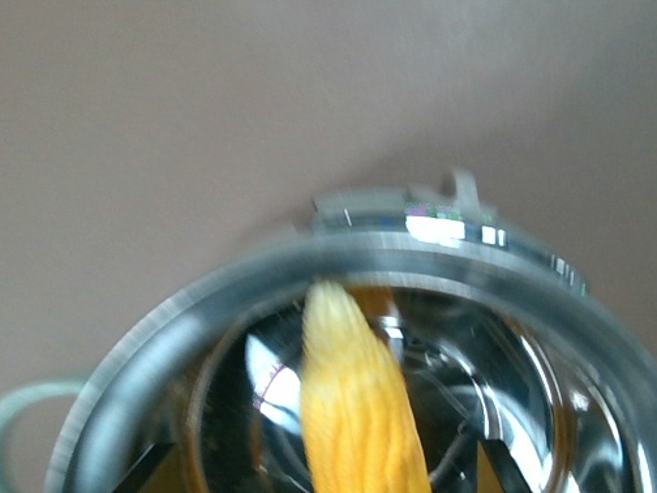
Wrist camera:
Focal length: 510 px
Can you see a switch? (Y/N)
N

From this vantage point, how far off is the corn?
17 centimetres, roughly.

